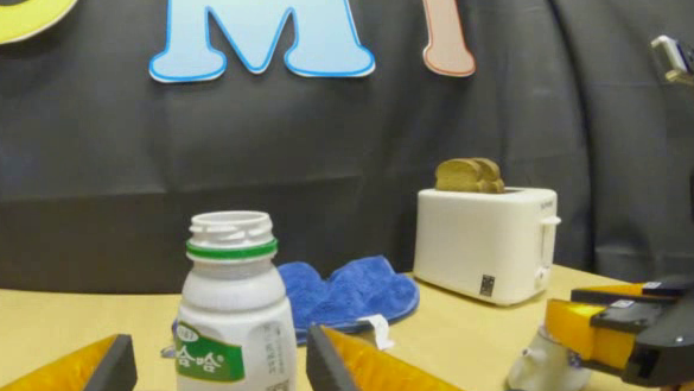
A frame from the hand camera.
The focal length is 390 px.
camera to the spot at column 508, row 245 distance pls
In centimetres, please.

49.2 cm

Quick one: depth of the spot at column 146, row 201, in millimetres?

494 mm

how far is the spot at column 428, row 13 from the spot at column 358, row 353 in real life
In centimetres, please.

76.3 cm

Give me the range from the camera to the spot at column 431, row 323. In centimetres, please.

46.3 cm

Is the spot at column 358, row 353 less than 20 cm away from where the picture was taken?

Yes

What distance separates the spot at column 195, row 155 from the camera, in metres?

0.519 m

